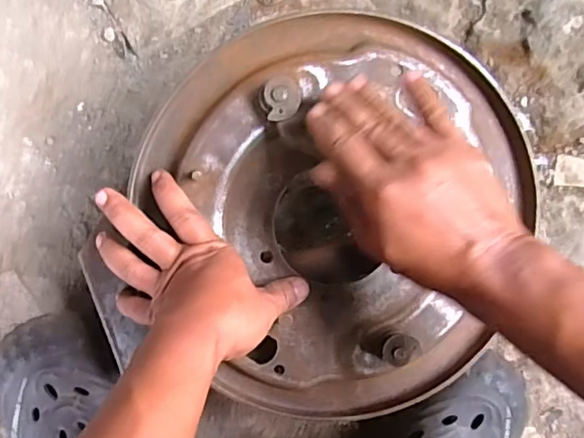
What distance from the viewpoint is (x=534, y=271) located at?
0.306m

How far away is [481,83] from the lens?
42.5cm

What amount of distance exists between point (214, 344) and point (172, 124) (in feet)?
0.573

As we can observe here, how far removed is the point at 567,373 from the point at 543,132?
11.19 inches

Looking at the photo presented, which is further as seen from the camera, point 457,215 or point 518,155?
point 518,155

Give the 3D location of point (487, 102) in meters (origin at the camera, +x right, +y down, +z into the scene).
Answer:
(0.144, -0.087, 0.428)

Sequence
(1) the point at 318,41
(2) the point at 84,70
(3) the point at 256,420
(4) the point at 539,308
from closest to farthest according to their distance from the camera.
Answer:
(4) the point at 539,308, (1) the point at 318,41, (2) the point at 84,70, (3) the point at 256,420

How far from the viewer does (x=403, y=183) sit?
1.042 feet

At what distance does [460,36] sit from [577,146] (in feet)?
0.476

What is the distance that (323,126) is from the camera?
0.354m

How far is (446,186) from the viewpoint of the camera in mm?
320

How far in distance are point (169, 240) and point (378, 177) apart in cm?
15.4

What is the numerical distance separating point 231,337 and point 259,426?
243mm

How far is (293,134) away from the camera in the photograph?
388mm

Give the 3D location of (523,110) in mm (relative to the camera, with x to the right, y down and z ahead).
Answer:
(204, -96, 514)

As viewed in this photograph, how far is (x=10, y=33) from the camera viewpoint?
47.1 cm

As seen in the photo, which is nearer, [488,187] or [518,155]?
[488,187]

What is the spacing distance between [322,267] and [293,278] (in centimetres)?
6.2

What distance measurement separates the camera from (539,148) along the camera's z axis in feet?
1.709

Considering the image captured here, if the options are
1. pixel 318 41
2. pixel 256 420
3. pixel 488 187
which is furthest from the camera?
pixel 256 420

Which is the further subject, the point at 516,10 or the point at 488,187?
the point at 516,10

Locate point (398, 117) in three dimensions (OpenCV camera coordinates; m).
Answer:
(0.066, -0.063, 0.353)

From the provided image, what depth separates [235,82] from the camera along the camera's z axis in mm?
400
